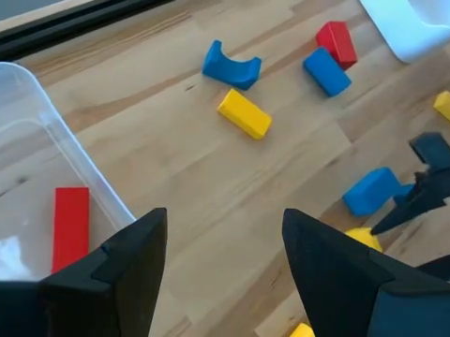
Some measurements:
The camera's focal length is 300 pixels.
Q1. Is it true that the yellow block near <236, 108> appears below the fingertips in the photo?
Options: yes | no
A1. no

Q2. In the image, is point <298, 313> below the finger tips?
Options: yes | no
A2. yes

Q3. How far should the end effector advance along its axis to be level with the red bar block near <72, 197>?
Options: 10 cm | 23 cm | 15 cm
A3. 15 cm

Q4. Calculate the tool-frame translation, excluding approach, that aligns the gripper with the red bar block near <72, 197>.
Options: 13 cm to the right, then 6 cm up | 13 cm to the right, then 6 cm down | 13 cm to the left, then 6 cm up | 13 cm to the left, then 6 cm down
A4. 13 cm to the left, then 6 cm down

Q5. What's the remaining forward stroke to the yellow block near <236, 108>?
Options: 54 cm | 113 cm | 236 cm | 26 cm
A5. 26 cm

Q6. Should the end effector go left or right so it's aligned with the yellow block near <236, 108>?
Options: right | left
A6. right

